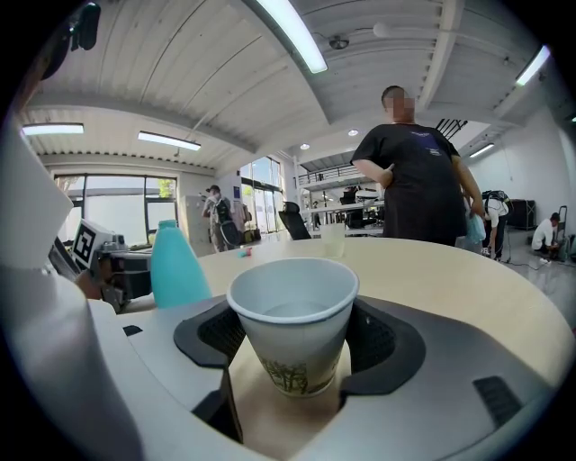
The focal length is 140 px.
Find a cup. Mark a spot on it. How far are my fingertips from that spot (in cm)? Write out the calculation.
Where the fingertips would meet: pixel (284, 293), depth ≈ 10.7 cm
Cup: pixel (330, 232), depth ≈ 39.2 cm
Forward = object depth − fingertip depth = 39.2 − 10.7 = 28.5 cm
Right of the fingertips ≈ 11.8 cm
Down from the fingertips ≈ -4.3 cm
Distance = √(forward² + right² + down²) = √(28.5² + 11.8² + (-4.3)²) = 31.1 cm
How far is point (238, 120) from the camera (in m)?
2.069
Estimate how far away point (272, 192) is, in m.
5.845
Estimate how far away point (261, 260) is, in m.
0.452
